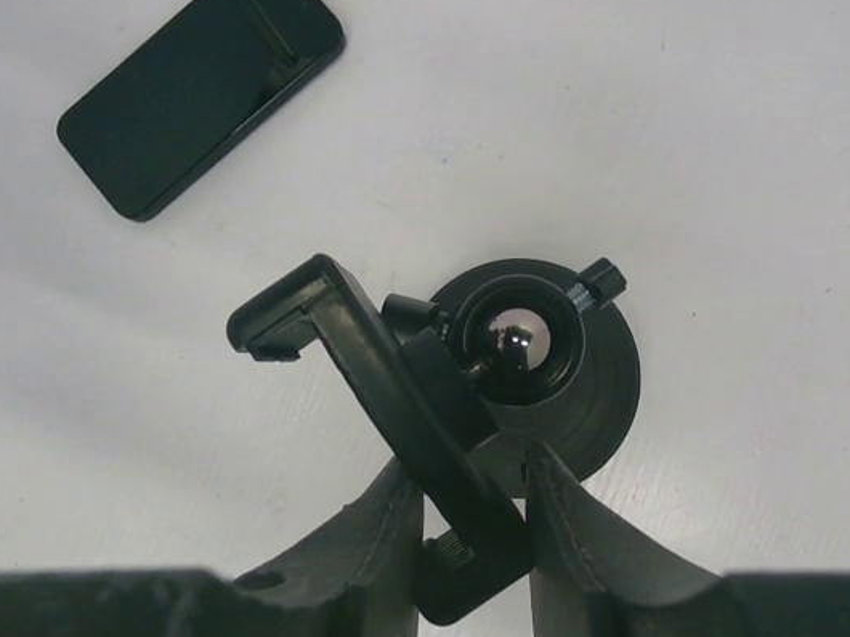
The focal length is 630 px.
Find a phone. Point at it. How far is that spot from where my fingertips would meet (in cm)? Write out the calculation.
Where the fingertips would meet: pixel (475, 456), depth ≈ 14.9 cm
Phone: pixel (234, 53), depth ≈ 30.9 cm
Ahead = object depth - fingertip depth = 30.9 - 14.9 = 16.0 cm
Right of the fingertips ≈ -12.2 cm
Down from the fingertips ≈ -18.1 cm
Total distance = √(ahead² + right² + down²) = √(16.0² + (-12.2)² + (-18.1)²) = 27.1 cm
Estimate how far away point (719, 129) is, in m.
0.305
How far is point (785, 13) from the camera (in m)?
0.308
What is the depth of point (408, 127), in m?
0.311
